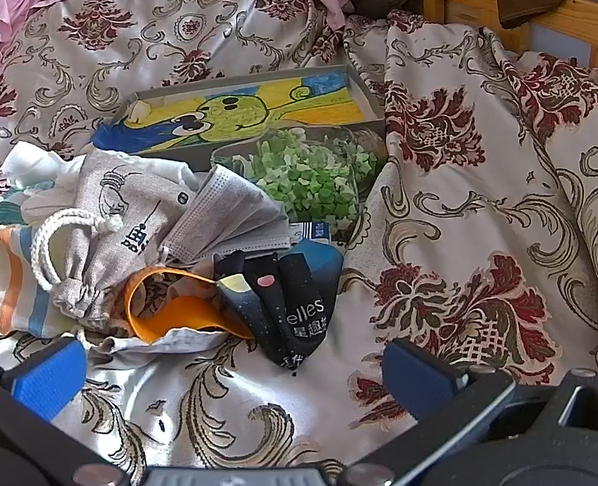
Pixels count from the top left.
Locate a grey face mask and estimate the distance from the camera (millimetres).
Answer: (229, 221), 345 mm
distance camera the spot at (231, 167)
I need it in millimetres.
Answer: 432
Do you think the spot at (594, 193) or the spot at (367, 47) is closer to the camera?
Answer: spot at (594, 193)
Judging from the image, how far is the grey drawstring pouch at pixel (110, 227) from the spot at (437, 119) in millimetres?
Answer: 411
